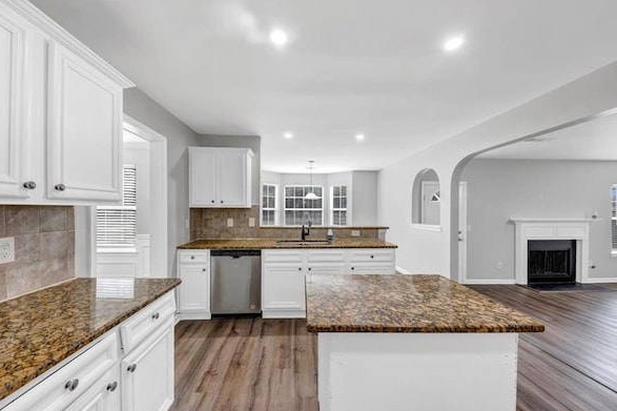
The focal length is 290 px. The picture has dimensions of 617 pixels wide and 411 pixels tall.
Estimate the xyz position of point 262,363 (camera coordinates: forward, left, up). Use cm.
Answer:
(258, 41, -138)

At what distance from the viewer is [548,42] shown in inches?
75.0

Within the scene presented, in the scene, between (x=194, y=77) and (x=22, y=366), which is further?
(x=194, y=77)

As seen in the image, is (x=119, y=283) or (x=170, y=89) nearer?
(x=119, y=283)

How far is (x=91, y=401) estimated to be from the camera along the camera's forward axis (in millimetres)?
1130

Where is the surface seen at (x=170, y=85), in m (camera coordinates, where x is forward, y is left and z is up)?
(2.57, 1.21, 1.05)

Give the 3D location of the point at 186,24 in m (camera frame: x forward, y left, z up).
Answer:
(1.70, 0.71, 1.05)

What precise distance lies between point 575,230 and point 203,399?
699cm

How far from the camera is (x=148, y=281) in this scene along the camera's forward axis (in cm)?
192

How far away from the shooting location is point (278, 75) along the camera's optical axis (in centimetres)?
236

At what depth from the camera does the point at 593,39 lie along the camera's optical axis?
1.86 metres

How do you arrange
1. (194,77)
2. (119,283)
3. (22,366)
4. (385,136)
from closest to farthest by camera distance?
(22,366) → (119,283) → (194,77) → (385,136)

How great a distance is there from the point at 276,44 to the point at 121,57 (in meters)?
1.14

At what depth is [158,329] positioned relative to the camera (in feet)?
5.51

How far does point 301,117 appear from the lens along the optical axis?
3.49 metres

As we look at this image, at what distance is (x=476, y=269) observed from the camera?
18.5ft

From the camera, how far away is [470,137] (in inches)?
153

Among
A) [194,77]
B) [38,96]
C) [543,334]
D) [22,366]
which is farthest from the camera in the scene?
[543,334]

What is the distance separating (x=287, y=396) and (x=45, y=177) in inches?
78.8

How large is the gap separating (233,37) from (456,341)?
2078mm

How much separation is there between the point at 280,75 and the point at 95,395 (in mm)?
2249

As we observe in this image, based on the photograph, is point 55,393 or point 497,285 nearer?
point 55,393

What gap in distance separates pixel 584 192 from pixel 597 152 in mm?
1086
